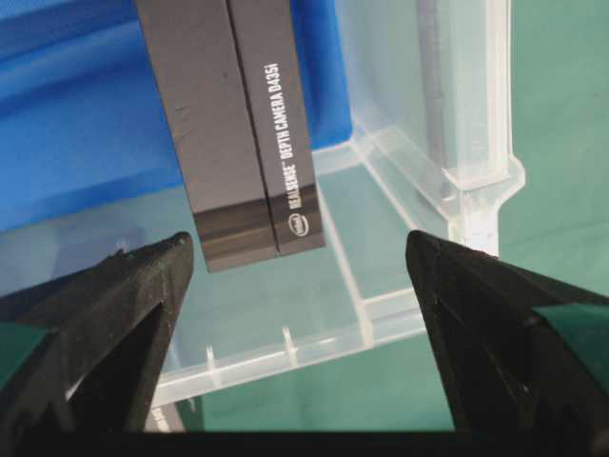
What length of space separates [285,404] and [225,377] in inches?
10.12

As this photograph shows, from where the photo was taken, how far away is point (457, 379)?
0.424 feet

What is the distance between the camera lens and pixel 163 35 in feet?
0.690

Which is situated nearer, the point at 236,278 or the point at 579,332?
the point at 579,332

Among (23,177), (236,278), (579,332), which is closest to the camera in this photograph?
(579,332)

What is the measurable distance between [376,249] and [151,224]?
0.144m

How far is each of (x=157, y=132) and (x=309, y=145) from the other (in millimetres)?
107

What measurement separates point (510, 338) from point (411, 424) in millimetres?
442

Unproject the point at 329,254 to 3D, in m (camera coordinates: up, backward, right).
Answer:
(-0.014, -0.268, 0.015)

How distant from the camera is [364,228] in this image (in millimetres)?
276

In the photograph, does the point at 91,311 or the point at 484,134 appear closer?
the point at 91,311

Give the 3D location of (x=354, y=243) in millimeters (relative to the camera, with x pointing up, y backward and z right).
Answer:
(-9, -270, 26)

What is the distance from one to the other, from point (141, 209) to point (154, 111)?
6.3 cm

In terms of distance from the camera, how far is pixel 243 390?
1.493 ft

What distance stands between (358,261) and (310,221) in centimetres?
2.7

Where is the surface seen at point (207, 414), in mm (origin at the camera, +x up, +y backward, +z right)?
(-145, -461, -67)

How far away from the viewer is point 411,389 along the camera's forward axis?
1.603 feet

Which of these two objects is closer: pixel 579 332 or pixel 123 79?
pixel 579 332

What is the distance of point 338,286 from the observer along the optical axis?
25.1 cm

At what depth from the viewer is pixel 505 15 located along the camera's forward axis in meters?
0.183

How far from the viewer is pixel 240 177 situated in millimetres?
240

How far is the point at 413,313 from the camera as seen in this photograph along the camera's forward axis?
231 millimetres

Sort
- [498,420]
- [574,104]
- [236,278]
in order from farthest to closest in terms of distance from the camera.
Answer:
1. [574,104]
2. [236,278]
3. [498,420]
